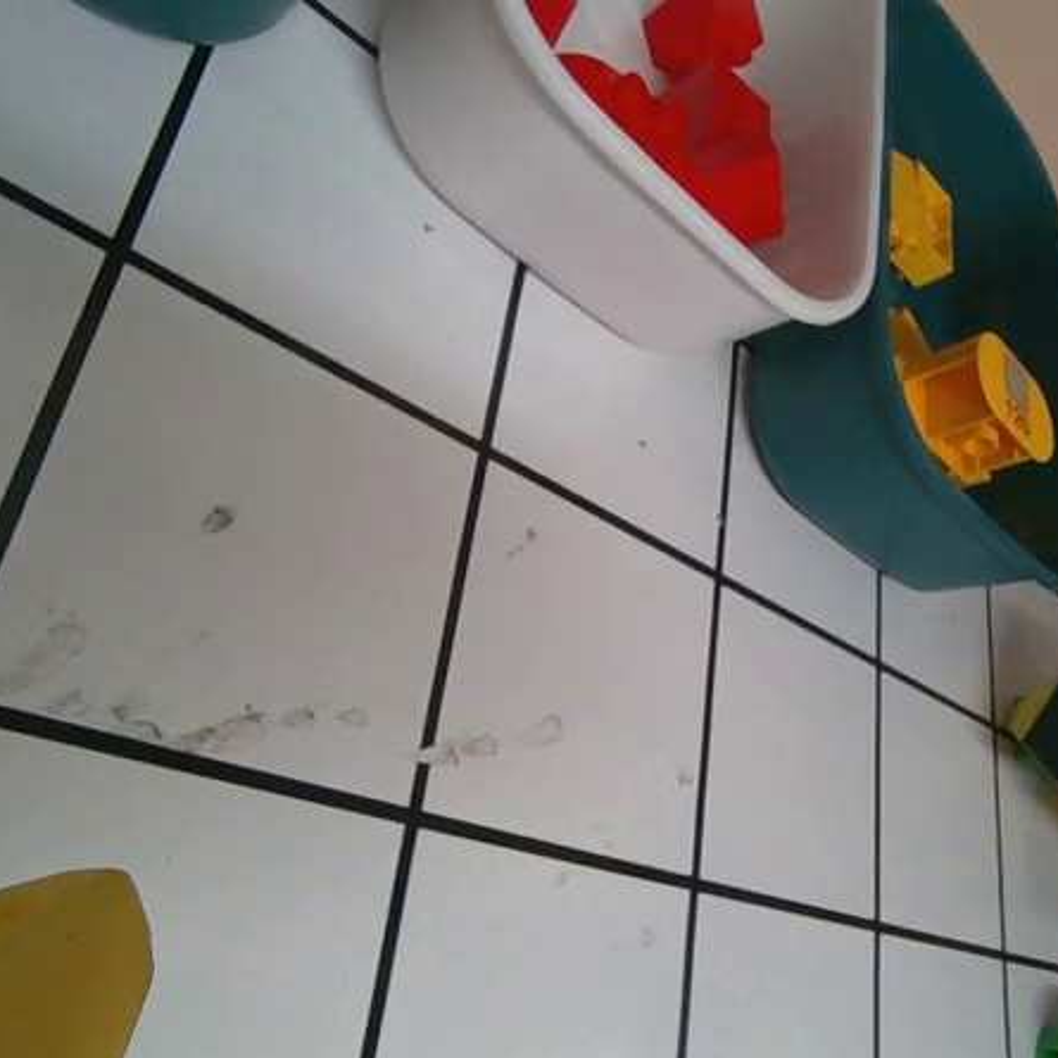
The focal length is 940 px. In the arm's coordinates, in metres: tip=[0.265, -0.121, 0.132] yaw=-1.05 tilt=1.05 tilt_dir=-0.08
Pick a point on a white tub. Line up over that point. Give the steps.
White tub: pixel (555, 191)
Going straight down, the gripper lands at: (149, 907)
Offset right in the image ≈ 0.062 m
Offset up in the image ≈ 0.178 m
Image right, in the arm's axes = (cos(yaw), sin(yaw)) = (cos(-1.05), sin(-1.05)) = (0.498, -0.867)
Image up, in the arm's axes = (-sin(yaw), cos(yaw)) = (0.867, 0.498)
Move = offset right × image right + offset up × image up = 0.062 × (0.498, -0.867) + 0.178 × (0.867, 0.498) = (0.185, 0.035) m
Target = tip + move = (0.265, -0.121) + (0.185, 0.035) = (0.450, -0.086) m
Length of the move = √(0.185² + 0.035²) = 0.188 m
Lined up before moving (within 0.02 m)? 0.188 ≥ 0.02, so no
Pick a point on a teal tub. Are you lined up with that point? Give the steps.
Teal tub: pixel (885, 509)
Going straight down, the gripper lands at: (149, 907)
Offset right in the image ≈ 0.218 m
Offset up in the image ≈ 0.132 m
Image right, in the arm's axes = (cos(yaw), sin(yaw)) = (cos(-1.05), sin(-1.05)) = (0.498, -0.867)
Image up, in the arm's axes = (-sin(yaw), cos(yaw)) = (0.867, 0.498)
Move = offset right × image right + offset up × image up = 0.218 × (0.498, -0.867) + 0.132 × (0.867, 0.498) = (0.223, -0.123) m
Target = tip + move = (0.265, -0.121) + (0.223, -0.123) = (0.488, -0.244) m
Length of the move = √(0.223² + (-0.123)²) = 0.255 m
Lined up (within 0.02 m)? 0.255 ≥ 0.02, so no
